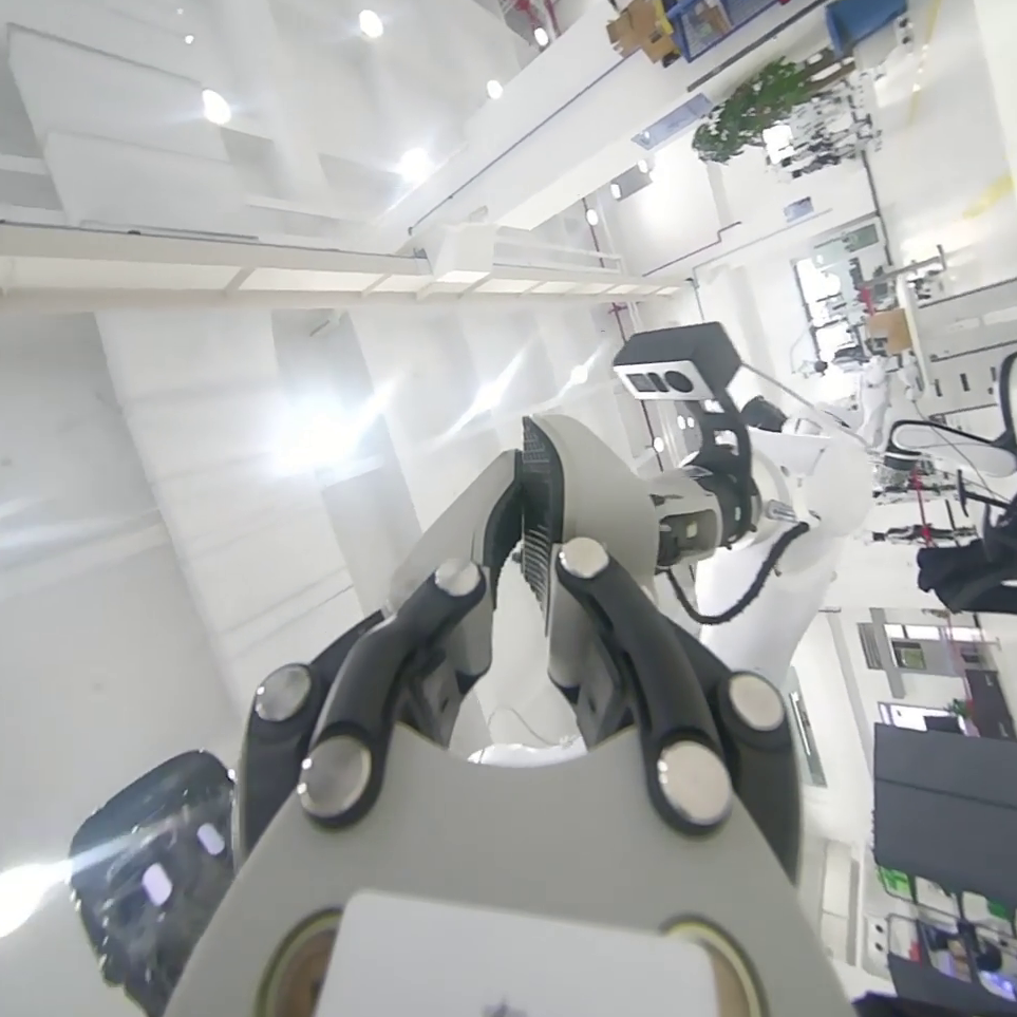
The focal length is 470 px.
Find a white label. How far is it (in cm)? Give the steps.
Location: (415, 966)
Edge pixels: (331, 965), (710, 965)
Span in the image = 710 - 331 = 379 px
True span ≈ 3.7 cm
Distance from the camera = focal length × true span / span in the image = 470 × 3.7 / 379 = 4.6 cm
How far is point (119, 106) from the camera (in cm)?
283.5
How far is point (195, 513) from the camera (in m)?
3.772
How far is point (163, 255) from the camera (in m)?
3.032
